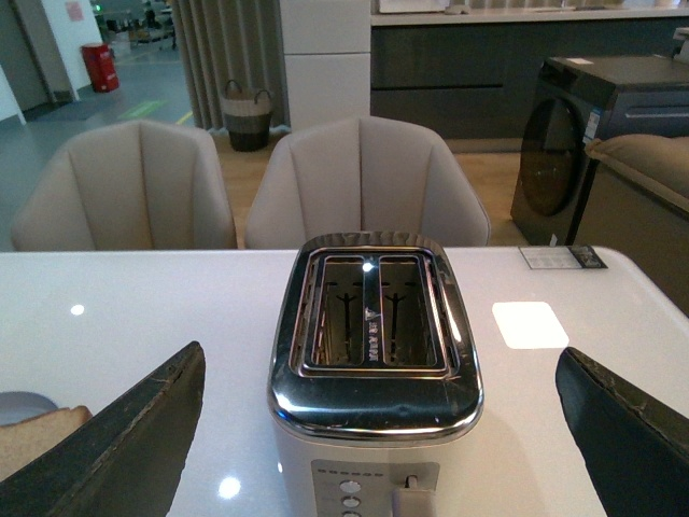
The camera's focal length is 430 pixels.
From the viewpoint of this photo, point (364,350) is 0.31 m away.
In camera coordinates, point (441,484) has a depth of 0.28 m.
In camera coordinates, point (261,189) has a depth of 0.87 m.
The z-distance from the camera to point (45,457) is 0.06 m.
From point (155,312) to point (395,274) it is 0.41 m.
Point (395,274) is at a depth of 0.42 m.
